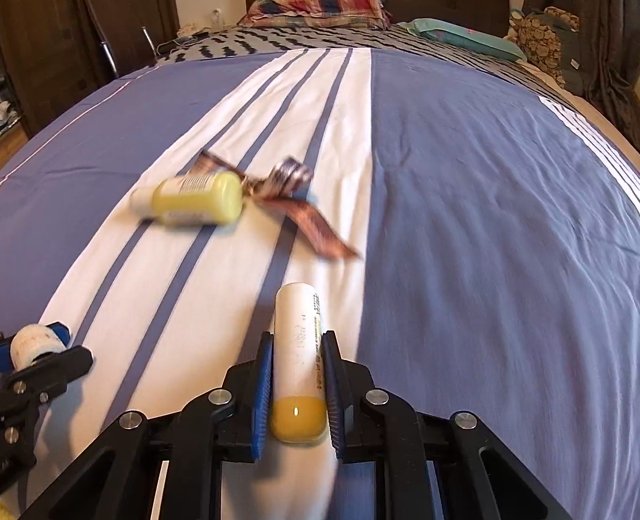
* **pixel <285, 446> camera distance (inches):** 4
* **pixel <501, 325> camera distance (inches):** 5
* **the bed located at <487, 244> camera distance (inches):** 6
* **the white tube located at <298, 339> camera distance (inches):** 4
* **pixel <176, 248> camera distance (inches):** 7
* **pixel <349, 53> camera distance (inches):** 21
